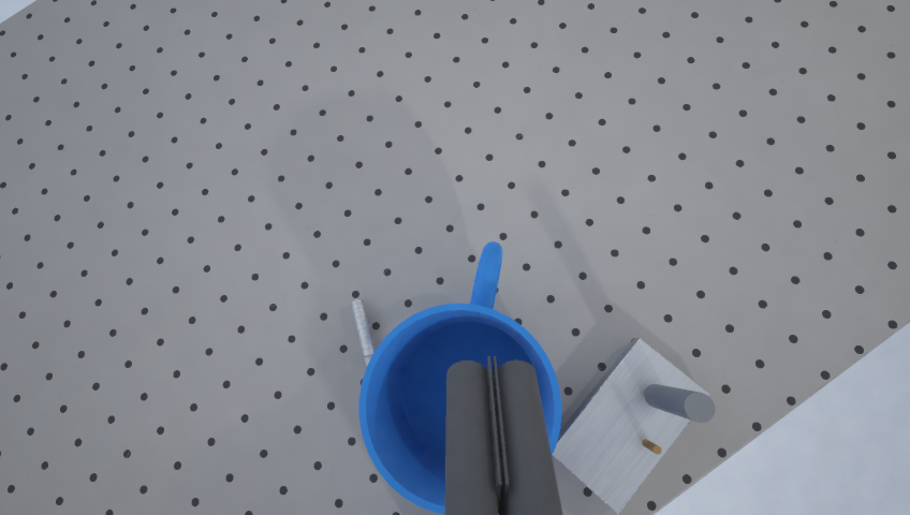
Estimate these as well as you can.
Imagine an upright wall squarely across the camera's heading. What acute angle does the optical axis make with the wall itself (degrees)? 13
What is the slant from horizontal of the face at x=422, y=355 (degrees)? 0
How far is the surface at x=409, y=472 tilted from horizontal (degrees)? 90
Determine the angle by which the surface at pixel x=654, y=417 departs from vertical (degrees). 90
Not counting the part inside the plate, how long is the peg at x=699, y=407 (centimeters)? 5.4
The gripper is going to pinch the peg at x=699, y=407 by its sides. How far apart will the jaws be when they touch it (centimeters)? 1.2
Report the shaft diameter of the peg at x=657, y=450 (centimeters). 0.4
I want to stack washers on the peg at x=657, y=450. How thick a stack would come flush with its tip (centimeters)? 1.8
